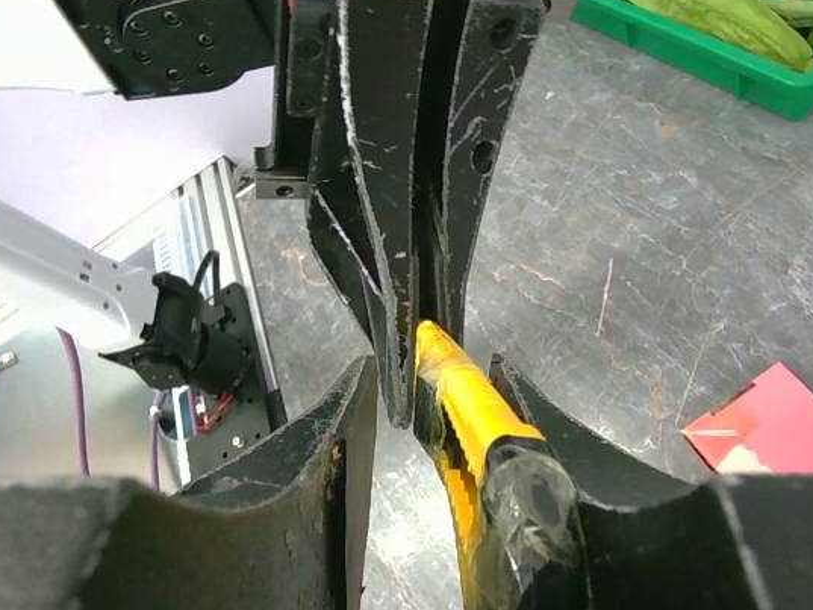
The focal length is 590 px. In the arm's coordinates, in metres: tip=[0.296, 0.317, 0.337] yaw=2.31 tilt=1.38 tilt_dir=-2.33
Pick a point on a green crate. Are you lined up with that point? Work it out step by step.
Green crate: pixel (788, 93)
Going straight down, the gripper lands at: (431, 370)
Offset right in the image ≈ 0.179 m
Offset up in the image ≈ 0.284 m
Image right, in the arm's axes = (cos(yaw), sin(yaw)) = (cos(2.31), sin(2.31)) = (-0.674, 0.739)
Image up, in the arm's axes = (-sin(yaw), cos(yaw)) = (-0.739, -0.674)
Move = offset right * image right + offset up * image up = 0.179 * (-0.674, 0.739) + 0.284 * (-0.739, -0.674) = (-0.331, -0.059) m
New position = tip + move = (0.296, 0.317) + (-0.331, -0.059) = (-0.035, 0.258) m
Length of the move = sqrt((-0.331)^2 + (-0.059)^2) = 0.336 m
Lined up (within 0.02 m)? 0.336 >= 0.02, so no
